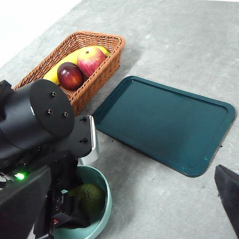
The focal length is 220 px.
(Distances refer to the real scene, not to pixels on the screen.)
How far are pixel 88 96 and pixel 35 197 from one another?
0.430 meters

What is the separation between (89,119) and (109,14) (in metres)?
0.613

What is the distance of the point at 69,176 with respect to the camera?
274 millimetres

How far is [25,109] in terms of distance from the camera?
0.209m

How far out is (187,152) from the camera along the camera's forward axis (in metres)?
0.383

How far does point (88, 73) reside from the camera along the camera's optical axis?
538 mm

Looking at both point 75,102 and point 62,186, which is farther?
point 75,102

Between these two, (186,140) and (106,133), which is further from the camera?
(106,133)

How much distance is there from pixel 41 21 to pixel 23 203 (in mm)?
874

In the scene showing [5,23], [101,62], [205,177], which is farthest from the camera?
[5,23]

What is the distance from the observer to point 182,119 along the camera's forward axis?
0.427 m

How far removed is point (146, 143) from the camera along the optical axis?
1.382 feet

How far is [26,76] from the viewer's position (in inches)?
22.64

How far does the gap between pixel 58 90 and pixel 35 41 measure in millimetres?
666

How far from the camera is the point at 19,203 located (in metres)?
0.097

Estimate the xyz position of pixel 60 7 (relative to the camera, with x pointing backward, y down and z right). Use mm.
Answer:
(-873, -426, -226)

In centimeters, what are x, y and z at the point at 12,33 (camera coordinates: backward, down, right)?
(-78.3, -29.0, -36.1)
